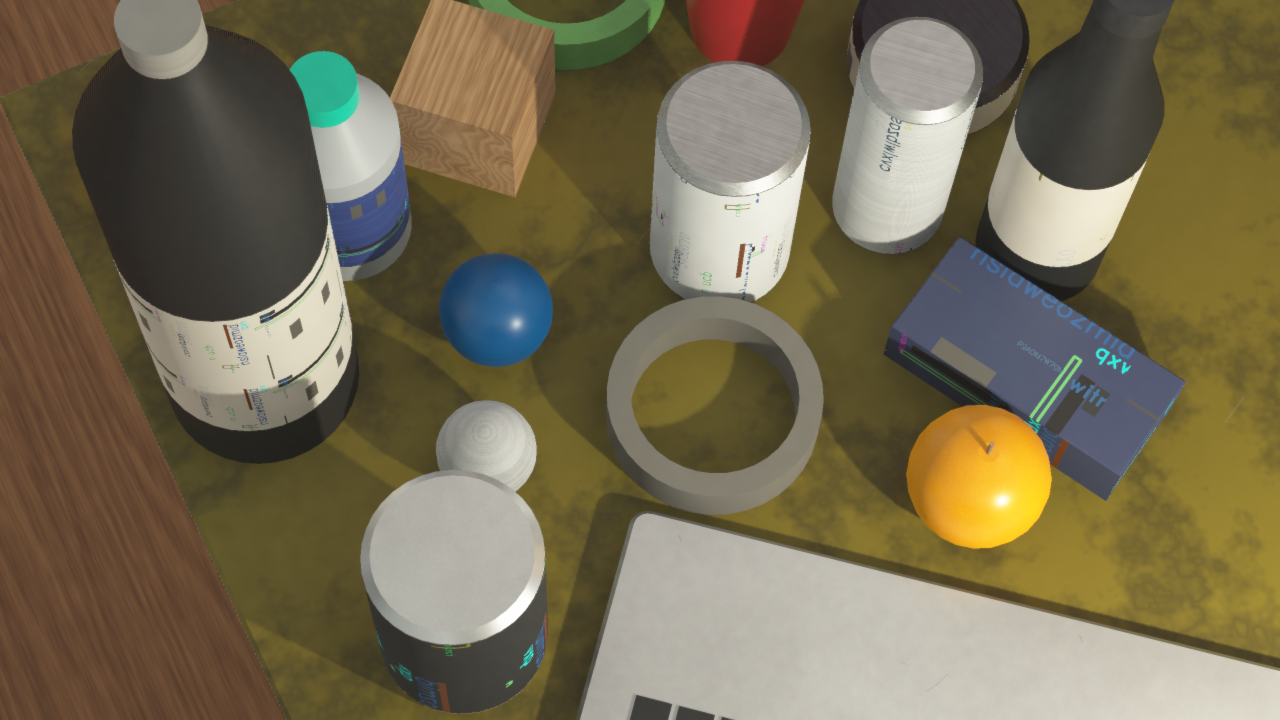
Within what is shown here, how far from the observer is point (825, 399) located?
113.7cm

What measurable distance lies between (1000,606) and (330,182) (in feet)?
1.138

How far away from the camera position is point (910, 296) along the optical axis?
1159 mm

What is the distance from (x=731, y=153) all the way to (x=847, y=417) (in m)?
0.153

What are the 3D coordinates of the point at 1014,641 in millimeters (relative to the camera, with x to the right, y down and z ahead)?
(164, 123, 1080)

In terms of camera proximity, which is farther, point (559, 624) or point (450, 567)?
point (559, 624)

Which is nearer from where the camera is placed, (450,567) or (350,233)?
(450,567)

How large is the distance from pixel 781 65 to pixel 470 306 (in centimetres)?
21.7

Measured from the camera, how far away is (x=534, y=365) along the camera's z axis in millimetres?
1141

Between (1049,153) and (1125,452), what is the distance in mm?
146

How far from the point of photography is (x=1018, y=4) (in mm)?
1187

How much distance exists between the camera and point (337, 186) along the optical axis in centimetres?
107.0

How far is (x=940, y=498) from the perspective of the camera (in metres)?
1.069

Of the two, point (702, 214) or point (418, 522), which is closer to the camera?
point (418, 522)

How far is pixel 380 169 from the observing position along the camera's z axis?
1.076 metres

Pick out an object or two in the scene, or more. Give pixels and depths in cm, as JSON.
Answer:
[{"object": "box", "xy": [1033, 365], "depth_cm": 111.0}, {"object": "block", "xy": [475, 95], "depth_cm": 112.9}]

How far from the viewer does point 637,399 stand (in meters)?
1.135

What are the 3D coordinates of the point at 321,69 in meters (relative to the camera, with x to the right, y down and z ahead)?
(-0.135, -0.123, 1.048)
